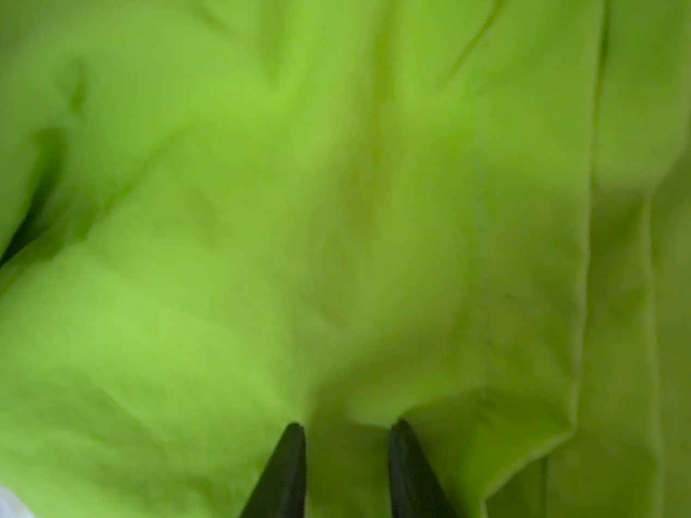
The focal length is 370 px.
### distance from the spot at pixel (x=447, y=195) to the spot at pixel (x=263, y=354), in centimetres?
Around 6.3 cm, point to point.

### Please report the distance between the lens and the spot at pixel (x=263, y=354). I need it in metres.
Maybe 0.102 m.

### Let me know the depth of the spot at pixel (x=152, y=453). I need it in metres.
Maybe 0.118 m.

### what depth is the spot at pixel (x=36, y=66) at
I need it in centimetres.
Somewhere near 10.2 cm.

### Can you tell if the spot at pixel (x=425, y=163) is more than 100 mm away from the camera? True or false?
false

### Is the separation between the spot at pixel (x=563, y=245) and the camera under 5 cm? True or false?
false

